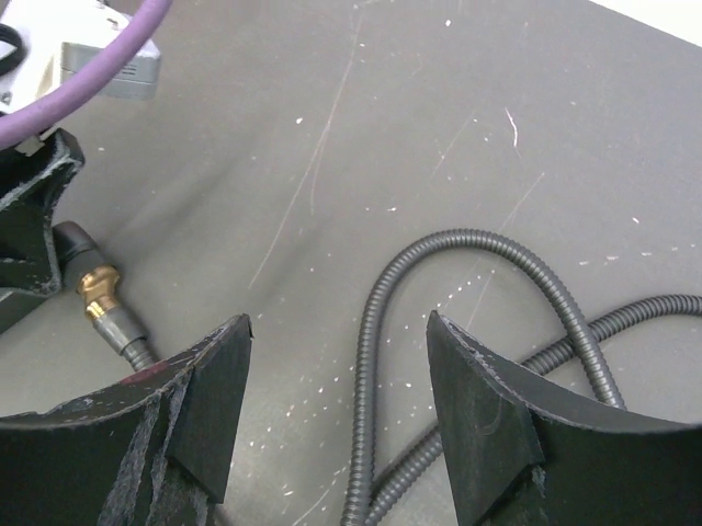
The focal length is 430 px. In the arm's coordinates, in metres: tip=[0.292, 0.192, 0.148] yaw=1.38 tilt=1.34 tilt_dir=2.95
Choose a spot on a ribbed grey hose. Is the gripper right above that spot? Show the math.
Ribbed grey hose: at (357, 506)
Where the gripper would land: (336, 394)
Offset right in the picture ~ 0.012 m
Offset up in the picture ~ -0.061 m
Picture right, in the arm's axes = (cos(yaw), sin(yaw)) = (cos(1.38), sin(1.38)) = (0.190, 0.982)
Picture up, in the arm's axes = (-sin(yaw), cos(yaw)) = (-0.982, 0.190)
Move = offset right * picture right + offset up * picture up = 0.012 * (0.190, 0.982) + (-0.061) * (-0.982, 0.190) = (0.062, 0.000) m
Target = tip + move = (0.292, 0.192) + (0.062, 0.000) = (0.354, 0.192) m
Length of the move = sqrt(0.062**2 + 0.000**2) = 0.062 m
Lined up (within 0.02 m)? 0.062 >= 0.02, so no
